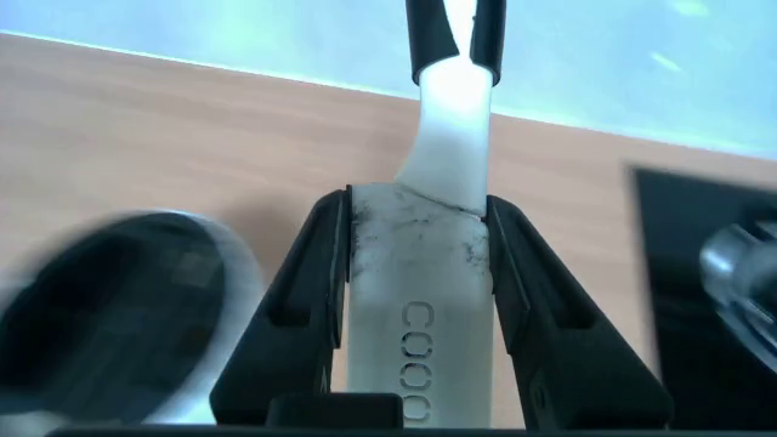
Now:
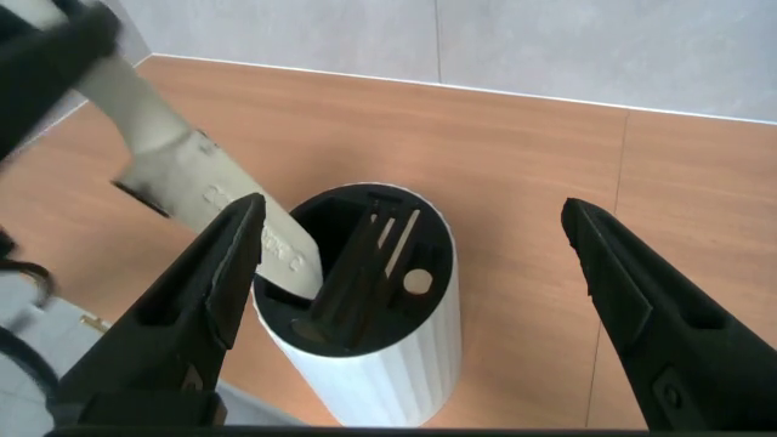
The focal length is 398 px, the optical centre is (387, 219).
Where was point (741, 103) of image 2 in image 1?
[603, 124]
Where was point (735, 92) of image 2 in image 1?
[597, 113]
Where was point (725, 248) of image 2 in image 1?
[586, 265]
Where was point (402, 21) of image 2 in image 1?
[279, 21]
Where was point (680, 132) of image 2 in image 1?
[553, 149]
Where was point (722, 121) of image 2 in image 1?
[589, 140]
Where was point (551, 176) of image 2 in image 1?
hidden
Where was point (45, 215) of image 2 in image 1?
out of view
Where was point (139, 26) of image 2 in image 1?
out of view
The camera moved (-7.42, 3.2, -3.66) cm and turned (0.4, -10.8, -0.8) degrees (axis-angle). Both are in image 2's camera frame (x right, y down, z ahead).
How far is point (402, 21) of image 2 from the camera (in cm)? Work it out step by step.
In image 1: (279, 21)
Lens distortion: small
Without the rotation = (279, 21) rotated by (-0.4, 10.8, 0.8) degrees = (359, 30)
Shift in x = 359 - 402 = -43 px
Pixels from centre = 359 - 387 = -28 px
Depth = (focal length · move right - pixels from centre · move ahead) / shift = (398 · (-7.42) - (-28) · (-3.66)) / (-43) = (-2953.16 - 102.48) / (-43) = -3055.64 / (-43) = 71.1 cm
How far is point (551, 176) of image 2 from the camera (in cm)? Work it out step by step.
In image 1: hidden, so can't triangulate
Depth ≈ 61.3 cm
